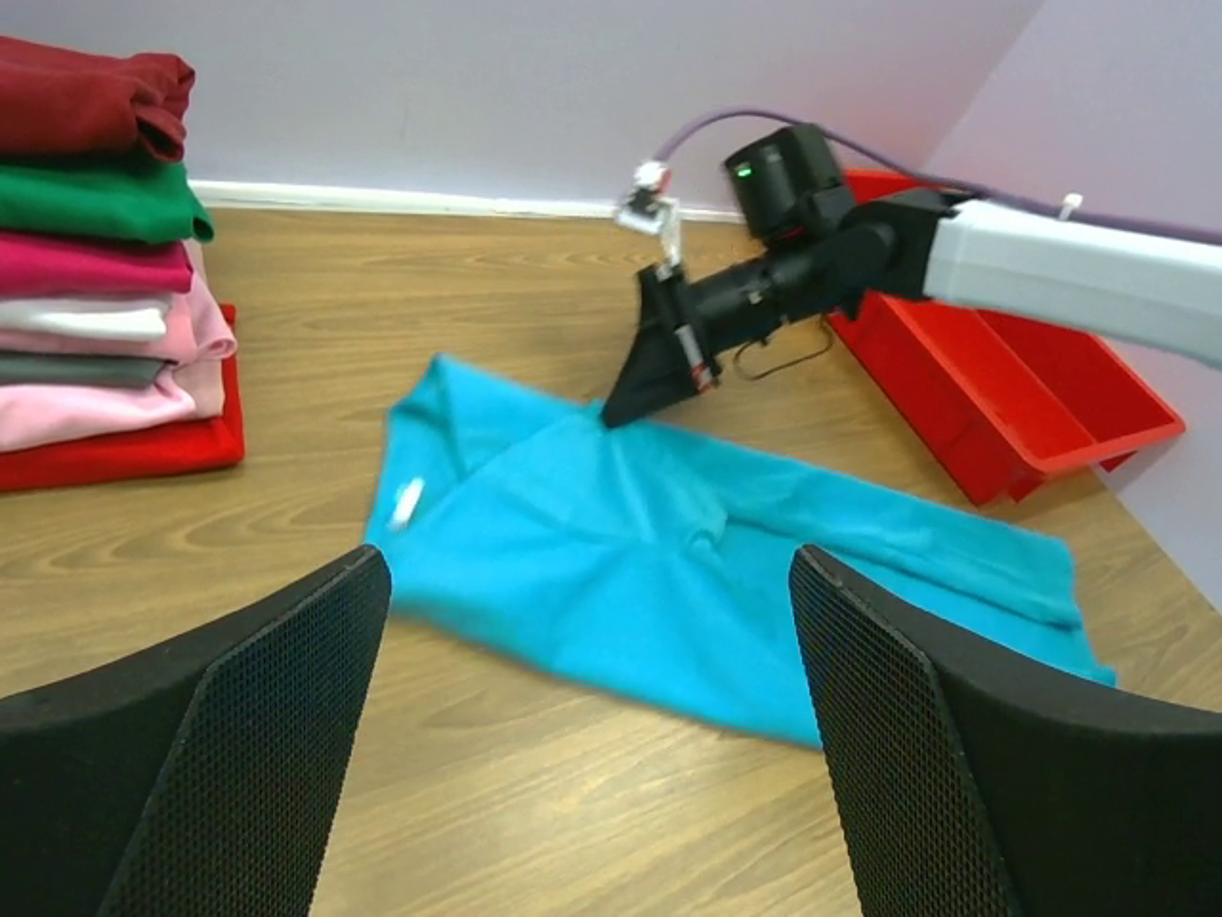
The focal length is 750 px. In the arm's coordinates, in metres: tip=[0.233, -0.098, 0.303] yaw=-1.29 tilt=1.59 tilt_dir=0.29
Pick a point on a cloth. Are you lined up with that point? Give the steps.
Cloth: at (613, 558)
Where the gripper would land, going straight down: (408, 886)
Offset right in the picture ≈ 0.099 m
Offset up in the picture ≈ 0.207 m
Picture right, in the arm's axes = (cos(yaw), sin(yaw)) = (cos(-1.29), sin(-1.29)) = (0.277, -0.961)
Picture up, in the arm's axes = (-sin(yaw), cos(yaw)) = (0.961, 0.277)
Move = offset right × picture right + offset up × picture up = 0.099 × (0.277, -0.961) + 0.207 × (0.961, 0.277) = (0.226, -0.038) m
Goal = tip + move = (0.233, -0.098) + (0.226, -0.038) = (0.459, -0.136) m
Length of the move = √(0.226² + (-0.038)²) = 0.229 m
Lined up (within 0.02 m)? 0.229 ≥ 0.02, so no
